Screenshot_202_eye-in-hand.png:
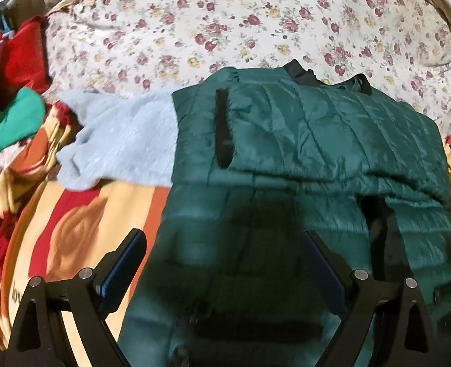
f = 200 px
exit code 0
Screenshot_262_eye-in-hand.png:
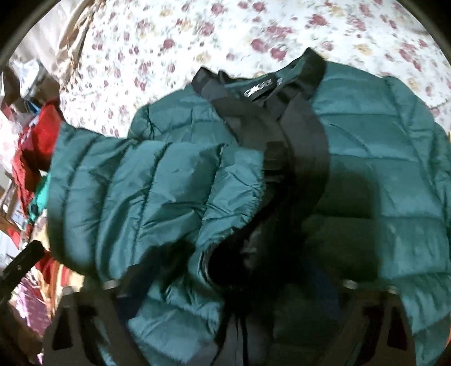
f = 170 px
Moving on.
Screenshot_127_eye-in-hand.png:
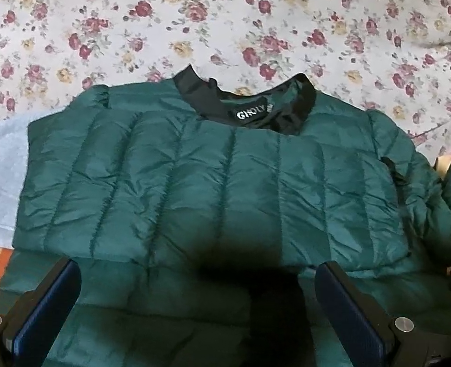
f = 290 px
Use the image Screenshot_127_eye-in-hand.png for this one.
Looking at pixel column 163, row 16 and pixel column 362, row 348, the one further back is pixel column 163, row 16.
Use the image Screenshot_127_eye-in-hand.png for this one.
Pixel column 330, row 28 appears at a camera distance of 37.8 centimeters.
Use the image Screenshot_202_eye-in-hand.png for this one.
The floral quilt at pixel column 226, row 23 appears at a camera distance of 30.8 centimeters.
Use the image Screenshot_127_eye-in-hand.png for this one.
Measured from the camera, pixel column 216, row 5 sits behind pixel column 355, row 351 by 27.3 centimeters.
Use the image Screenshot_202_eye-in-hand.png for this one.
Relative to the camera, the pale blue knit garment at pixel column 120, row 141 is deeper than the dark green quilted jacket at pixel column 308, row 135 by 5.2 centimeters.
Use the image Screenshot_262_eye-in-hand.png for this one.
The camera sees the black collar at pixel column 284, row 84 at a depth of 15.5 centimeters.
